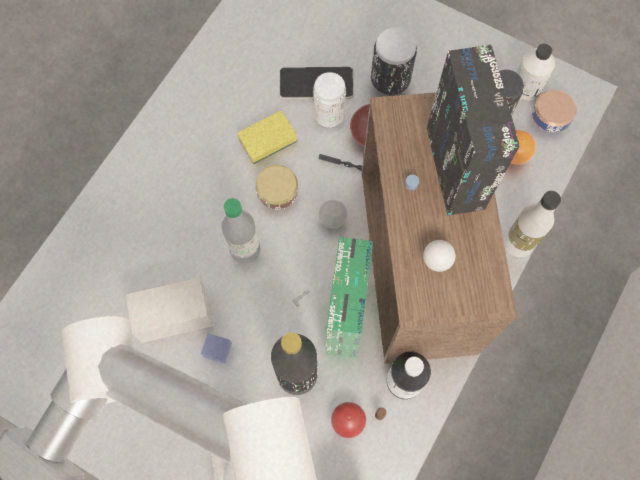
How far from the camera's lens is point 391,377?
134.5 cm

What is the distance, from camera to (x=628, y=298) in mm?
2222

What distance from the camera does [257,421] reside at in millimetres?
857

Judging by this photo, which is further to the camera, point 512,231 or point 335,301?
point 512,231

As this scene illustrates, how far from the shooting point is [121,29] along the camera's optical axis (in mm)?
2645

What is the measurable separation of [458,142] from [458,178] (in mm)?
58

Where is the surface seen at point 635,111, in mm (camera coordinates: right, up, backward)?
(1036, 422, -2538)

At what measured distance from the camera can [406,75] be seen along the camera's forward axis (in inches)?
61.76

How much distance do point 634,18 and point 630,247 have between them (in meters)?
0.84

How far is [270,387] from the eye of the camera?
1.43m

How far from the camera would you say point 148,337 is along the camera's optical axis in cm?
143.5

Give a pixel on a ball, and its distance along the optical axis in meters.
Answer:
(333, 214), 1.487 meters

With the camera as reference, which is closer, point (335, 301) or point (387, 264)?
point (335, 301)

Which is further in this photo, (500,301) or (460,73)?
(500,301)

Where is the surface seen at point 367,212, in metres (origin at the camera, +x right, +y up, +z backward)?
(0.095, 0.055, -1.538)

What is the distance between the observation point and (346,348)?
1.37m

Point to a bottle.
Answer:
[532,225]

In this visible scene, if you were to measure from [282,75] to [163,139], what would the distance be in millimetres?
285

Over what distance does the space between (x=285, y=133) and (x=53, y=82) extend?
1334 millimetres
